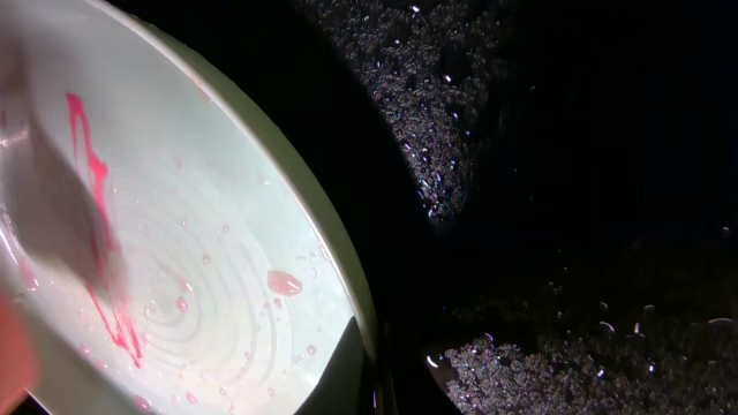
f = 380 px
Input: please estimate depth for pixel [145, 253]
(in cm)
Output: approx. 12.8 centimetres
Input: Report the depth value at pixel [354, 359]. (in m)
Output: approx. 0.069 metres
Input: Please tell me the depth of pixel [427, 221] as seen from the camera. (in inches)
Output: approx. 3.3 inches
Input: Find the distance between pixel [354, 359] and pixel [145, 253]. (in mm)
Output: approx. 94 millimetres
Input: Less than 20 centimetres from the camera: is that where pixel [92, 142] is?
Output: yep
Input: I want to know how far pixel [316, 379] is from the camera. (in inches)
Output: approx. 4.5 inches
